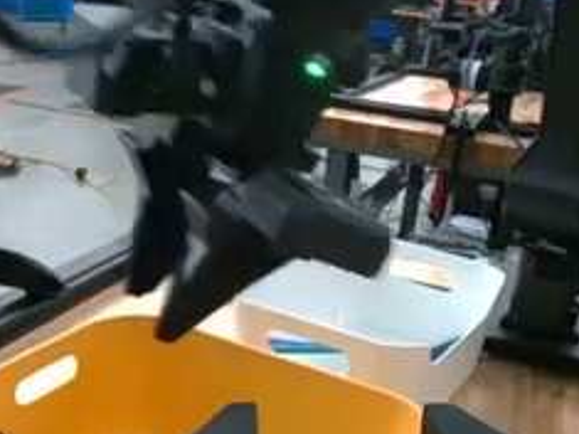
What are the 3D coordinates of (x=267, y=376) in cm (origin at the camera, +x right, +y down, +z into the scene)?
(-1.2, 8.8, 43.6)

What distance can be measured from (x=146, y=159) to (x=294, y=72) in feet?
0.273

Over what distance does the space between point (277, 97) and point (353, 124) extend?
1.464 m

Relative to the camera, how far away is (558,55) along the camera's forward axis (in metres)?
0.576

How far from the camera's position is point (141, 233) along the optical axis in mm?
378

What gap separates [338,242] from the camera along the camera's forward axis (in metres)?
0.291

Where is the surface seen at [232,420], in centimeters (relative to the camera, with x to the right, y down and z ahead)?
(-0.7, 2.5, 9.6)

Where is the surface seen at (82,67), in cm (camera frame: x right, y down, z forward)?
(-7.7, -5.5, 30.2)

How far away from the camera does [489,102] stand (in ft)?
5.870

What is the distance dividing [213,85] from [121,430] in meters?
0.242

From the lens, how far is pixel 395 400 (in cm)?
40.3

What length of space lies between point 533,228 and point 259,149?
1.170 feet

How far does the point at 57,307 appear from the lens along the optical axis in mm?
631

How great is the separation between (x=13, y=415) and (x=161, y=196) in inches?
5.58

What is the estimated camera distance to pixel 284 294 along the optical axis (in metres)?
0.594

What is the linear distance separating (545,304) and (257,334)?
0.269 meters

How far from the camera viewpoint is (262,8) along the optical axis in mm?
319

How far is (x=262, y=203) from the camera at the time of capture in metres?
0.289
